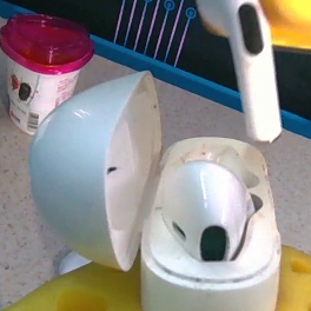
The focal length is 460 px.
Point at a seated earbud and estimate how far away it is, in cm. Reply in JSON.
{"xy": [210, 221], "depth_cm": 6.3}
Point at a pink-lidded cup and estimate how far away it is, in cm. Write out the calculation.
Location: (41, 69)
Edges: (8, 77), (84, 65)
Apparent size = √((84 - 8)² + (77 - 65)²) = 77 px
Physical size ≈ 7.9 cm
Depth = focal length · physical size / apparent size = 460 · 7.9 / 77 = 47.2 cm
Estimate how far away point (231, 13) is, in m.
0.069
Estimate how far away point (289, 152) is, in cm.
62.7
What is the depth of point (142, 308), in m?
0.064
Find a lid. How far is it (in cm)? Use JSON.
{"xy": [92, 181], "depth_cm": 6.3}
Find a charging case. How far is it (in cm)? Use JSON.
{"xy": [210, 298], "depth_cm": 5.7}
